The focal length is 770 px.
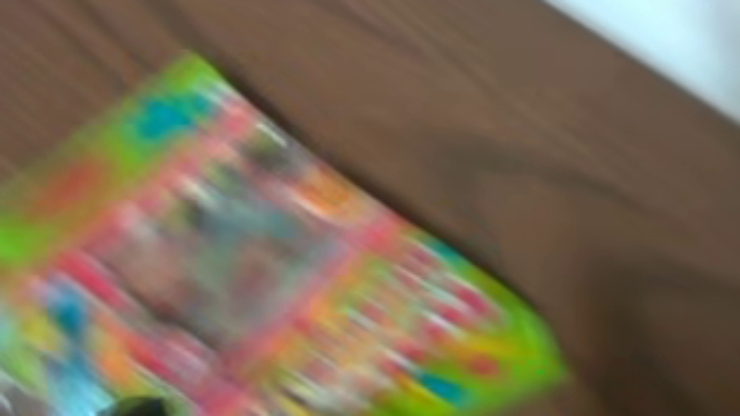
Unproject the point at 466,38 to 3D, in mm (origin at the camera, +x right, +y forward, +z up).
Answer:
(45, 348, 78)

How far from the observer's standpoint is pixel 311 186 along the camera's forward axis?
12.52 inches

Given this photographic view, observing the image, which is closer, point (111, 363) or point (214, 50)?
point (111, 363)

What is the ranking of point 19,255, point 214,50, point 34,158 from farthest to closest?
point 214,50 > point 34,158 > point 19,255

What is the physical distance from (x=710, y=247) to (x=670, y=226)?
0.74 inches

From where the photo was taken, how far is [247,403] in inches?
11.12

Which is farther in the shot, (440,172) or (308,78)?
(308,78)

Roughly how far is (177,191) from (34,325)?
68 mm

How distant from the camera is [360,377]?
285 millimetres

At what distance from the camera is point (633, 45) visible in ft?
1.145

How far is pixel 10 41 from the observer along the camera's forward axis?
1.154ft

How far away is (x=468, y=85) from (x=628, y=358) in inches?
5.36

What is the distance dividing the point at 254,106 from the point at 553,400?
17.2 centimetres

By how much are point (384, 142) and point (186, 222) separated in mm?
84

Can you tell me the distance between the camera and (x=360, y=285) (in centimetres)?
30.0

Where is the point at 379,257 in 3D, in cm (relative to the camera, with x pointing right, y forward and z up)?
(0.5, 30.4, -1.9)

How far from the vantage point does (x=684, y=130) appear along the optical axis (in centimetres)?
32.5

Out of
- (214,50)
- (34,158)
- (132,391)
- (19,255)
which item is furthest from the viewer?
(214,50)

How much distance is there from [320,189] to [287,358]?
6.9 centimetres

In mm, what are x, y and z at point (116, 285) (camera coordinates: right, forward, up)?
(-91, 302, -28)

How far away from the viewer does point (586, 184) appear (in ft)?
1.034

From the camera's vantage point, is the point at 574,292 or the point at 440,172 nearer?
the point at 574,292

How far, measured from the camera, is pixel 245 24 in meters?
0.354
